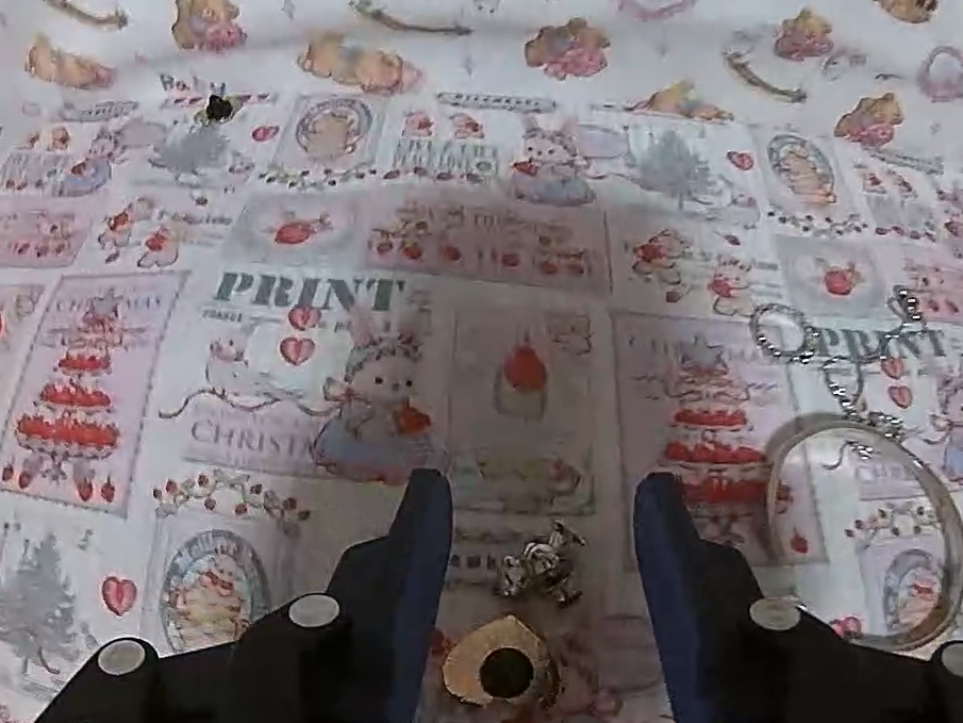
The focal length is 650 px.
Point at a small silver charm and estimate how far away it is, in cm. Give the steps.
Pixel: (542, 568)
Edge pixels: (504, 555), (573, 564)
Size in pixels = √((573 - 504)² + (564 - 555)²) = 70 px
True size ≈ 1.6 cm
Distance from the camera = focal length × true size / size in pixels = 650 × 1.6 / 70 = 14.9 cm
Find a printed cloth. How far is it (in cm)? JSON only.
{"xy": [152, 351], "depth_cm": 15.7}
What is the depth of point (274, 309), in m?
0.169
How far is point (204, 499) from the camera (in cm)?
13.7
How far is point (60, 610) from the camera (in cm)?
11.6
